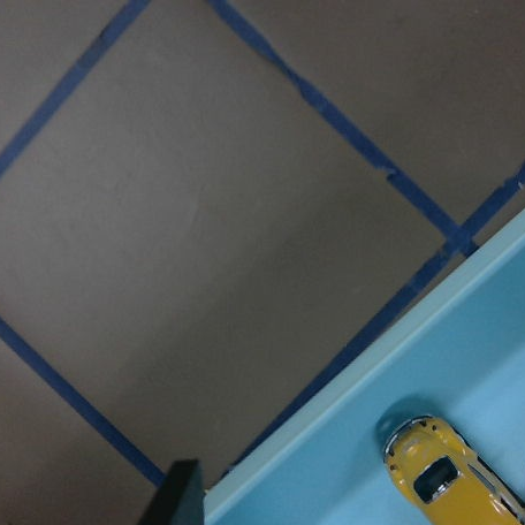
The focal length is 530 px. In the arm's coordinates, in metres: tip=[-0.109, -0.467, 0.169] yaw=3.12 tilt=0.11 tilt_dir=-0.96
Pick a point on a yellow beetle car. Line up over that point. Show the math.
Yellow beetle car: at (432, 465)
Going straight down, the gripper lands at: (359, 369)
Error right in the image ~ 0.038 m
Error up in the image ~ -0.046 m
Image right, in the arm's axes = (cos(yaw), sin(yaw)) = (cos(3.12), sin(3.12)) = (-1.000, 0.022)
Image up, in the arm's axes = (-sin(yaw), cos(yaw)) = (-0.022, -1.000)
Move = error right * image right + error up * image up = 0.038 * (-1.000, 0.022) + (-0.046) * (-0.022, -1.000) = (-0.037, 0.047) m
Target = tip + move = (-0.109, -0.467) + (-0.037, 0.047) = (-0.146, -0.420) m
Distance to move = sqrt((-0.037)**2 + 0.047**2) = 0.060 m
Already lined up (within 0.02 m)? 0.060 >= 0.02, so no
